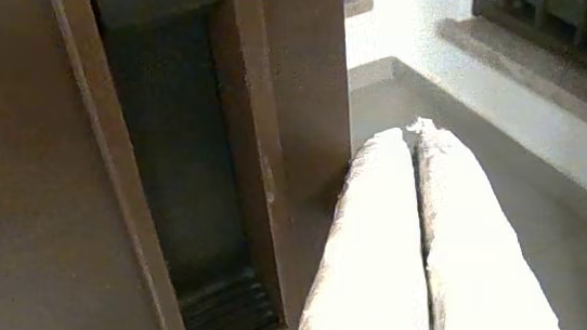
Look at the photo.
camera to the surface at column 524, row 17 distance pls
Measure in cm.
179.7 cm
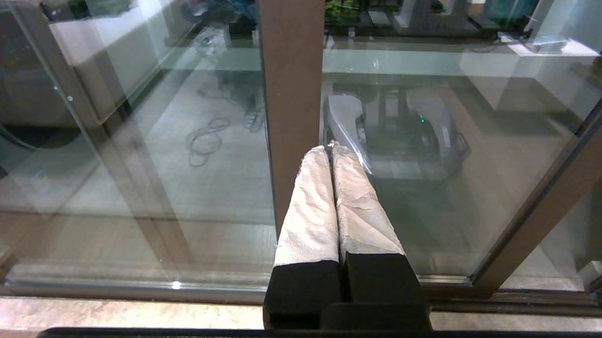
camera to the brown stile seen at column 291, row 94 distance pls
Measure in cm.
46.0 cm
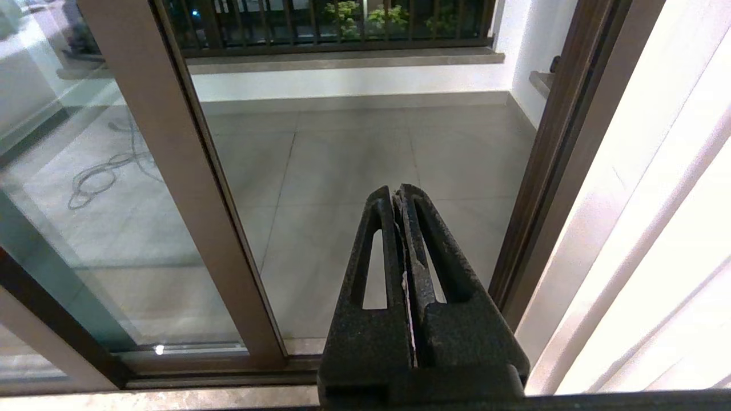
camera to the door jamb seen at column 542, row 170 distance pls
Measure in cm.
60.4 cm
